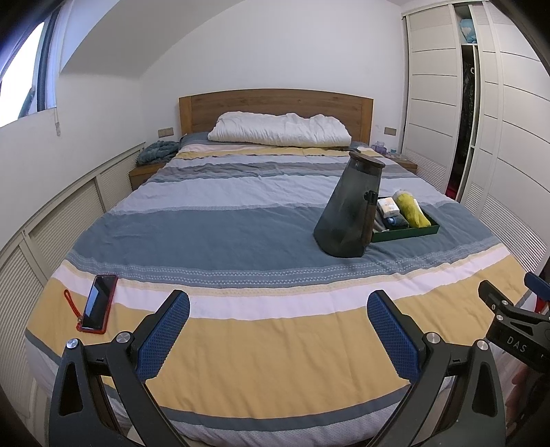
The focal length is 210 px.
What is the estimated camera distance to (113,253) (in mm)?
453

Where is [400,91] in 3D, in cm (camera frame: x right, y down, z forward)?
(129.3, -145.7, 154.3)

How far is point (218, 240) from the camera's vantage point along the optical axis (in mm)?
522

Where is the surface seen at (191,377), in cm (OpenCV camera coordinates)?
(-12.5, 21.4, 24.1)

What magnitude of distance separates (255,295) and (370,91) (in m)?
2.116

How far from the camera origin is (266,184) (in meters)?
0.840

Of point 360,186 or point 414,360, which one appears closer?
point 414,360

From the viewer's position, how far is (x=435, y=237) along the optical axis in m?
0.540

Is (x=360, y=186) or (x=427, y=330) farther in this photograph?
(x=360, y=186)

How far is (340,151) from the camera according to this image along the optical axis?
1432mm

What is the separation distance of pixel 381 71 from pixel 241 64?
133.6 cm

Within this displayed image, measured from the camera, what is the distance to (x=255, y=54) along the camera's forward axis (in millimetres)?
1319

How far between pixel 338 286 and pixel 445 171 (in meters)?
1.820

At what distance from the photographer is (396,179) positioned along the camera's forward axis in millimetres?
969

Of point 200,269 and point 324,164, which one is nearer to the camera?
point 200,269

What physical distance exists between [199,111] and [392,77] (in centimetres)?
191.5

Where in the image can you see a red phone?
(98, 303)

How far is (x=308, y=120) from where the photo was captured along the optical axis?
145.2cm
